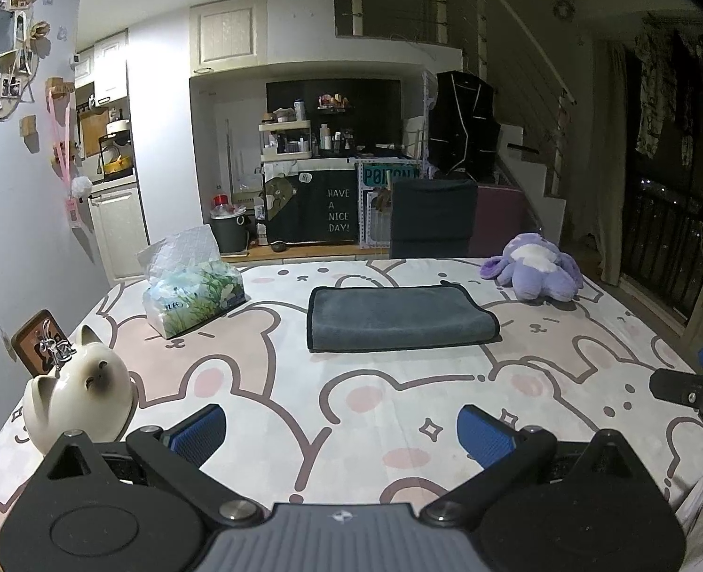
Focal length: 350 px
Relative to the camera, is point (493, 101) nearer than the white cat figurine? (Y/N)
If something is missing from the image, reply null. N
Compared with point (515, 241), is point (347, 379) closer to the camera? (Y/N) Y
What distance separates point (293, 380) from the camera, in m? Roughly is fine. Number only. 0.43
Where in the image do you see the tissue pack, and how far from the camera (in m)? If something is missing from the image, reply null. (192, 292), 0.53 metres
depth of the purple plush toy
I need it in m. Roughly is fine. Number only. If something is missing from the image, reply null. 0.63
